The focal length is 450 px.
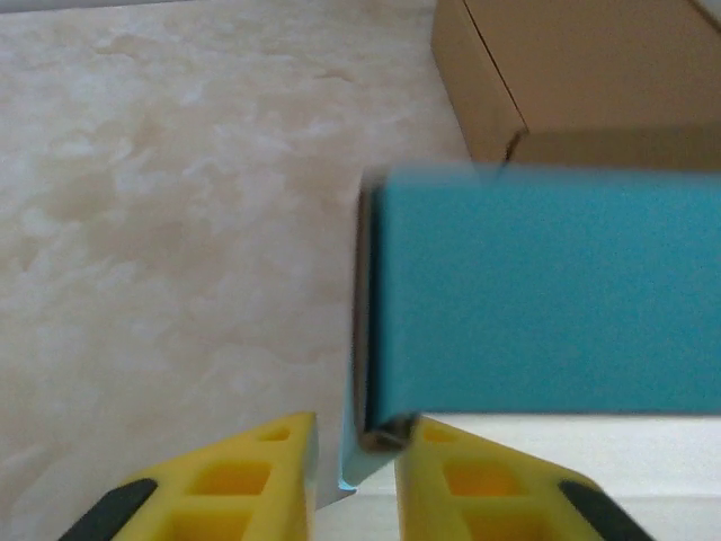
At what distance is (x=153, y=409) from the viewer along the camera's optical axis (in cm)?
18.6

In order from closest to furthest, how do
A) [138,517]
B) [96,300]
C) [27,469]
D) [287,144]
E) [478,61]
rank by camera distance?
[138,517] < [27,469] < [96,300] < [478,61] < [287,144]

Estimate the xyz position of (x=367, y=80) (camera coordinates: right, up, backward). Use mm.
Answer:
(10, 133, -305)

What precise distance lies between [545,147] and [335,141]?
12.1cm

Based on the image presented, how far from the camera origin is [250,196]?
9.75 inches

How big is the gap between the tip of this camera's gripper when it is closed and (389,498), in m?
0.094

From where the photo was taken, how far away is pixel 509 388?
4.8 cm

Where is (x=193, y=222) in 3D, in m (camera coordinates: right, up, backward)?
(-0.086, 0.028, -0.237)

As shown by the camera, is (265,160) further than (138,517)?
Yes

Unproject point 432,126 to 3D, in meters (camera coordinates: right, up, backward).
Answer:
(0.050, 0.094, -0.282)

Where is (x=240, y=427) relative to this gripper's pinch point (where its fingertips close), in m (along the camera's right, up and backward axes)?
(-0.047, -0.029, -0.089)

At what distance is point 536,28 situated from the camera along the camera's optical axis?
0.249 meters

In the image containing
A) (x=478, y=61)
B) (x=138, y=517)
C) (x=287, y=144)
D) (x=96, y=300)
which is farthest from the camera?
(x=287, y=144)

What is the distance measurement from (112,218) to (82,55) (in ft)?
0.521

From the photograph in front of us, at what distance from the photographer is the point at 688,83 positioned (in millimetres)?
227

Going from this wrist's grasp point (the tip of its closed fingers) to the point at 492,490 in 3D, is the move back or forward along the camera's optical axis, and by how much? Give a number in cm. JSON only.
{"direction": "back", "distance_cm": 2.2}

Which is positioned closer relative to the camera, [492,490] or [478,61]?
[492,490]

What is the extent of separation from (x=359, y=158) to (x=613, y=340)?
23.2 centimetres

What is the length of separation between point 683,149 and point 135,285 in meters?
0.286

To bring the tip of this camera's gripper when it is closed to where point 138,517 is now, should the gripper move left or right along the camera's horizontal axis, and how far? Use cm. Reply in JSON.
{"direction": "left", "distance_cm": 2.8}

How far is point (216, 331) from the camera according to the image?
20.5 centimetres

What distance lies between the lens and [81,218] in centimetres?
23.7

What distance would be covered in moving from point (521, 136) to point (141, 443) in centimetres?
21.5

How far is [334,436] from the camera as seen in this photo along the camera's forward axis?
0.598 feet

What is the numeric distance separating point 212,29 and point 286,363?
273 mm

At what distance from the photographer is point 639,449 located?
0.181 metres

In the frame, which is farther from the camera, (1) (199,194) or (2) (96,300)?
(1) (199,194)
